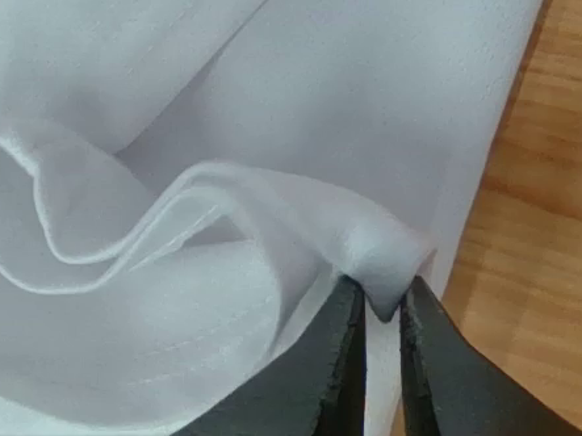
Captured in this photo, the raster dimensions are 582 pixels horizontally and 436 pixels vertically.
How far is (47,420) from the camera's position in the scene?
198mm

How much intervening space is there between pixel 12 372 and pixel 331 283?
0.084m

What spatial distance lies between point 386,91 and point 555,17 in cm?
3.7

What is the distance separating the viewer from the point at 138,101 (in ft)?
0.604

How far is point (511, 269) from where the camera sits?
18.1 centimetres

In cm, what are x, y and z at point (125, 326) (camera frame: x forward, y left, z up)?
(18.5, 3.4, -2.3)

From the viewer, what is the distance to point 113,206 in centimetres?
17.1

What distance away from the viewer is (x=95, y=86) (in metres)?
0.183

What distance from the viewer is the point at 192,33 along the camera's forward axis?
178 millimetres

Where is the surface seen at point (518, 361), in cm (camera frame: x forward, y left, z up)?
(18.7, -5.1, -3.2)

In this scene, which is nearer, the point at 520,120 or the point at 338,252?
the point at 338,252

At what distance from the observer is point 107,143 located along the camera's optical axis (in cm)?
18.7

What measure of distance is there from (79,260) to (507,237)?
0.087m

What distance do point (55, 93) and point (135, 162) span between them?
22 mm

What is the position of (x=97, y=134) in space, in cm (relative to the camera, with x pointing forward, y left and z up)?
(18.6, 4.1, 1.8)

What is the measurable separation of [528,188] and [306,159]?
0.156 ft

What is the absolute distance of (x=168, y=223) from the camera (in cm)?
15.6

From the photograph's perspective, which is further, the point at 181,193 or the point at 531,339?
the point at 531,339

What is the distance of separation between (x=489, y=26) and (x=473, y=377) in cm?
8.9

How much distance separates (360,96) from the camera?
0.175m

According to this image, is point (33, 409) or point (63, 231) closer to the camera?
point (63, 231)
